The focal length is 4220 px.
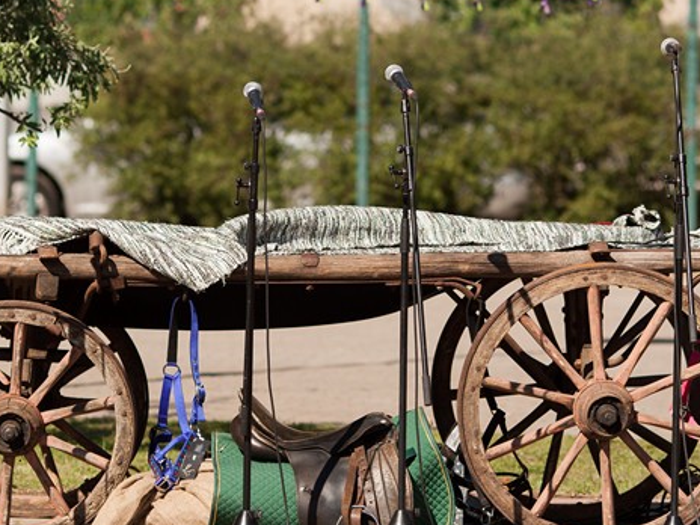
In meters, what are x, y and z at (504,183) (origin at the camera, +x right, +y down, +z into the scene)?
(1.60, -0.82, 43.77)

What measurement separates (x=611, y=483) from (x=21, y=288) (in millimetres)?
2278

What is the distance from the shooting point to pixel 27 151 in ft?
146

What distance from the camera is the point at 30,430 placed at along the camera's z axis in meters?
14.7

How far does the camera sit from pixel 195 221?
4360cm

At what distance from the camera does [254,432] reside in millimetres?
15127

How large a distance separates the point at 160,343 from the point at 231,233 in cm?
1344

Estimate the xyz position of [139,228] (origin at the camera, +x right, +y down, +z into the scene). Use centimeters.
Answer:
(-74, -12, 1484)

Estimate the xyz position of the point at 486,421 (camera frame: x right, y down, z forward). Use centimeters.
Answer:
(67, 78, 2065)

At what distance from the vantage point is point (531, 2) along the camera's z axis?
5390cm

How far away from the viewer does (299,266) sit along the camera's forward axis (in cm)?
1461

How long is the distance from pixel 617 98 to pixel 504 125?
122 cm

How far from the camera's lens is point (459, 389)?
14.5 m

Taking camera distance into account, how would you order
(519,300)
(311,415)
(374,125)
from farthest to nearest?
1. (374,125)
2. (311,415)
3. (519,300)

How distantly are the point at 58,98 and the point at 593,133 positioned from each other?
26.1 feet

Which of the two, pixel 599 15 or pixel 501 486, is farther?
pixel 599 15

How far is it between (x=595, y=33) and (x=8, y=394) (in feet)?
98.5

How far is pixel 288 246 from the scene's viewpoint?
48.8 feet

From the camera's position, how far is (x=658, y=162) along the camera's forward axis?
43.0m

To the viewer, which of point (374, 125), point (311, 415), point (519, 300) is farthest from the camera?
point (374, 125)

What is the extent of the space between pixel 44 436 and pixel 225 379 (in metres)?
9.47

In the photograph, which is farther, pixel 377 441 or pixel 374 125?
pixel 374 125

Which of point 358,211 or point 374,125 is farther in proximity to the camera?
point 374,125
